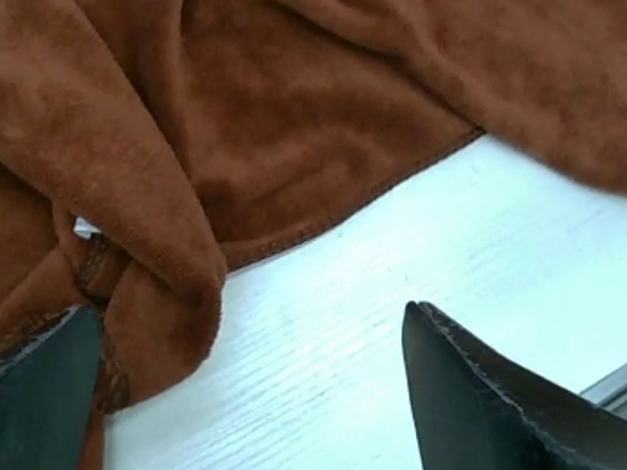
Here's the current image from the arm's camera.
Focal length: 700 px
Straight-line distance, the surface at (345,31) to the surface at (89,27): 10 cm.
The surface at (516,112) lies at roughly 30 cm from the camera.
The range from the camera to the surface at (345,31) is 27 cm.
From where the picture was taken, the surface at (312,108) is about 28 cm away.
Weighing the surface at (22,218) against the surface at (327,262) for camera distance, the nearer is the surface at (22,218).
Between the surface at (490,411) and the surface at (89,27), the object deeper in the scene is the surface at (89,27).
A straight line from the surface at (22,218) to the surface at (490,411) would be 19 cm long.
